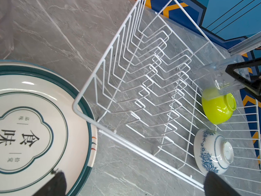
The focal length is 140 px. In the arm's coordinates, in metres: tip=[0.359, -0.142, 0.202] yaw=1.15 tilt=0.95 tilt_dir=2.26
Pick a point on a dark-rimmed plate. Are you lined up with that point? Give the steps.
Dark-rimmed plate: at (10, 132)
Where the gripper would land if lowered straight down: (83, 166)
Offset right in the image ~ -0.093 m
Offset up in the image ~ 0.041 m
Image right, in the arm's axes = (cos(yaw), sin(yaw)) = (cos(1.15), sin(1.15)) = (0.408, 0.913)
Image up, in the arm's axes = (-sin(yaw), cos(yaw)) = (-0.913, 0.408)
Move = offset right * image right + offset up * image up = -0.093 * (0.408, 0.913) + 0.041 * (-0.913, 0.408) = (-0.075, -0.068) m
New position = tip + move = (0.359, -0.142) + (-0.075, -0.068) = (0.284, -0.210) m
Length of the move = sqrt((-0.075)**2 + (-0.068)**2) = 0.101 m
Lined up (within 0.02 m)? 0.101 >= 0.02, so no
